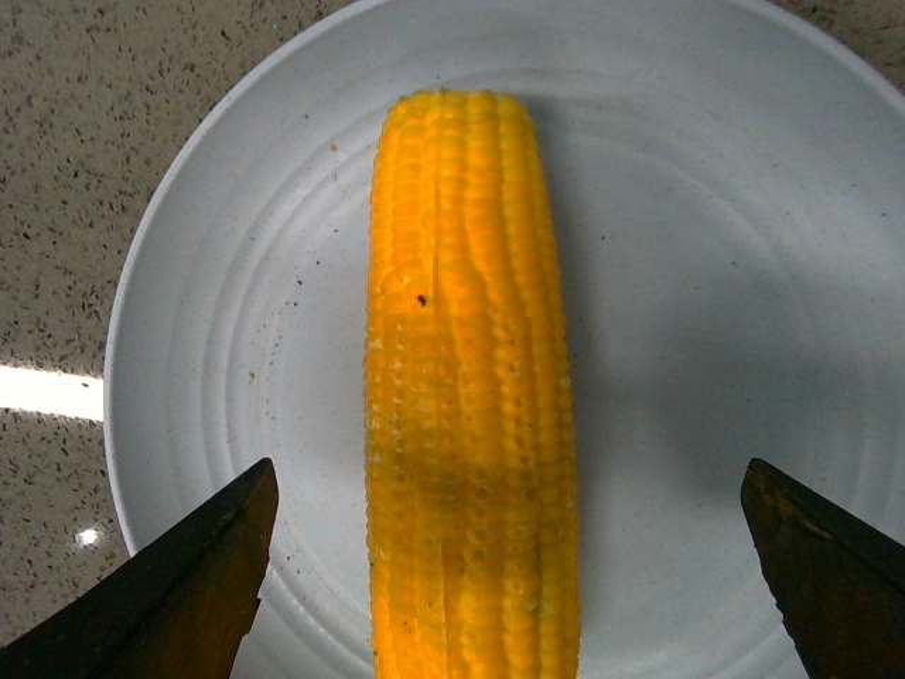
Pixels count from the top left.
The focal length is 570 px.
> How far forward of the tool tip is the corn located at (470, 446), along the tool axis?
0.01 meters
